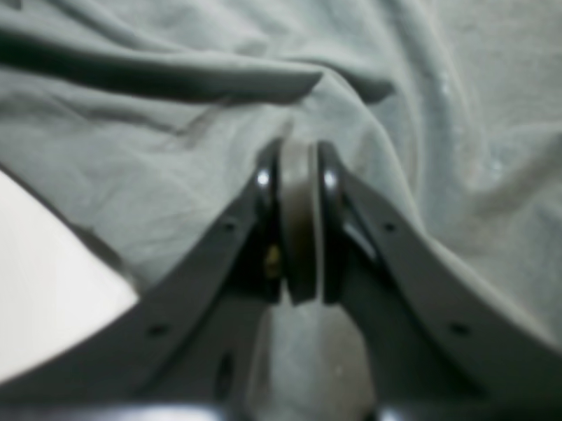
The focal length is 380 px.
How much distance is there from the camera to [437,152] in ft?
0.584

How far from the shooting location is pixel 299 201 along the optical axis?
0.311 feet

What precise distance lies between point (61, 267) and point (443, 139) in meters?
0.186

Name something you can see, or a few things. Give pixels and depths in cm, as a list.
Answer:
- shirt [528,119]: 18.0 cm

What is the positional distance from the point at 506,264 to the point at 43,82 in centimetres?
24.0

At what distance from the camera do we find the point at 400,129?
182 mm

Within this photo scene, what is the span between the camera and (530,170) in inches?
6.87

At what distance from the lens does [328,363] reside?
164 mm

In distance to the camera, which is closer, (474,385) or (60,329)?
(474,385)

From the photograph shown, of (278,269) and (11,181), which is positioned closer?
(278,269)

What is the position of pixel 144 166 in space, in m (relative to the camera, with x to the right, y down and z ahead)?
(-0.063, -0.021, 0.185)

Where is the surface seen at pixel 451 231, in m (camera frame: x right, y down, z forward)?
(0.078, 0.010, 0.170)

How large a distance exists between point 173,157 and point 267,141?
0.148 feet

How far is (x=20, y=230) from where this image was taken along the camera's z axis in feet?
0.610

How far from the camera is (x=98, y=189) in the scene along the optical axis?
18.4cm

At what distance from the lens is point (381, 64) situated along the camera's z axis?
0.189 metres

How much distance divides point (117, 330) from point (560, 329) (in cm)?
18.0

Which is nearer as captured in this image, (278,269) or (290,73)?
(278,269)
